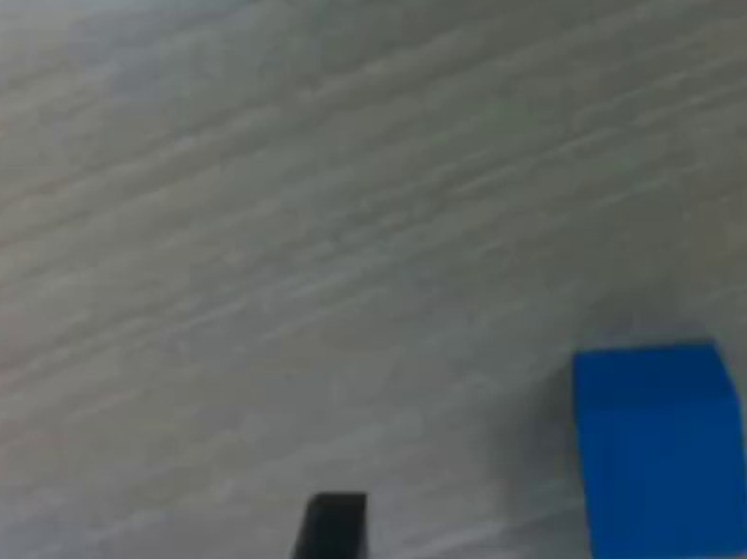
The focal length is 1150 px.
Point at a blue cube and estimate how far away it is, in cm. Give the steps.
Location: (658, 410)
Edge pixels: (580, 461), (743, 447)
Apparent size = √((743 − 580)² + (461 − 447)²) = 164 px
Real size ≈ 2.5 cm
Depth = focal length × real size ÷ apparent size = 1150 × 2.5 ÷ 164 = 17.5 cm
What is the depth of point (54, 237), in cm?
20.6
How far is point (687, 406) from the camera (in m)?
0.180
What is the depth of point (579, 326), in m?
0.204
